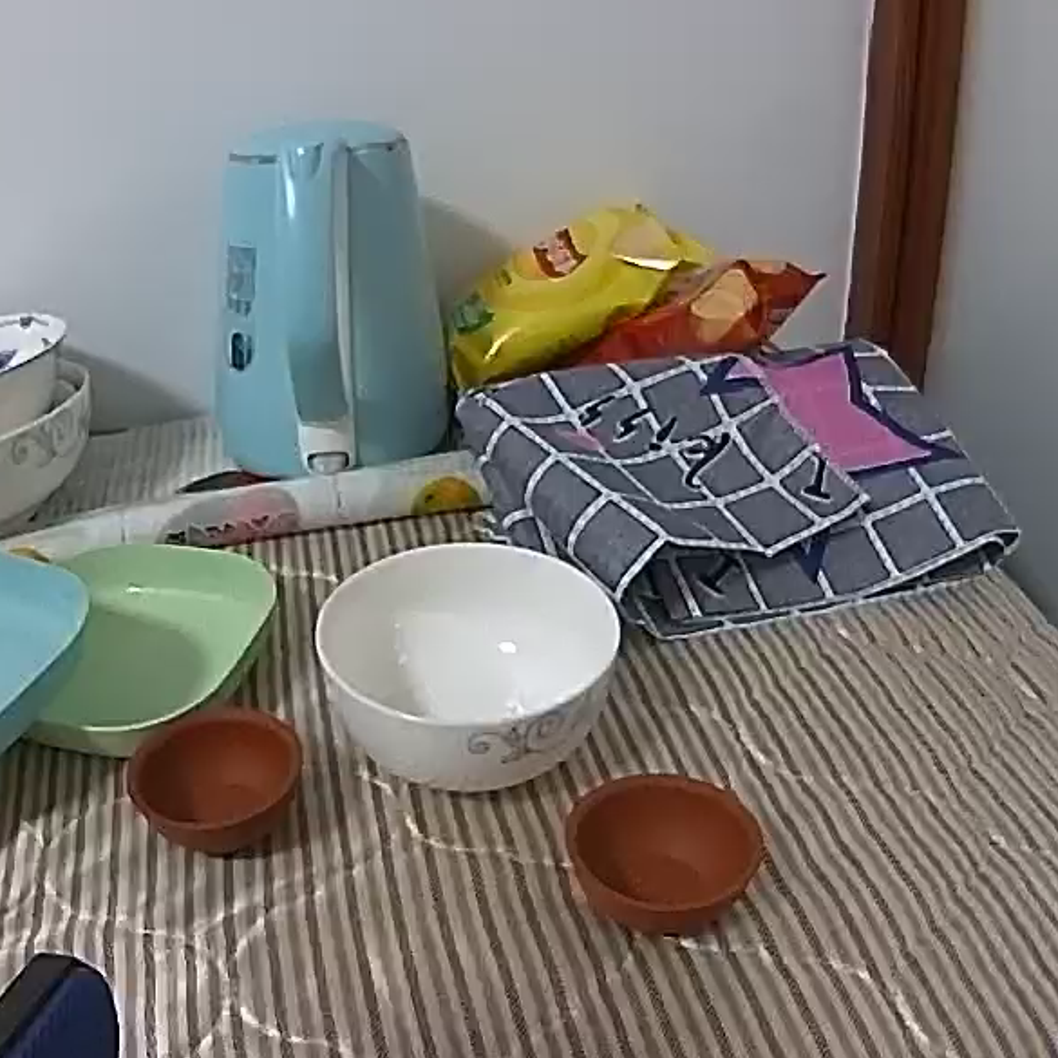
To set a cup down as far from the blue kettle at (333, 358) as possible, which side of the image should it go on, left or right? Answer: right
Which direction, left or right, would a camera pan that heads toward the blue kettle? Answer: left
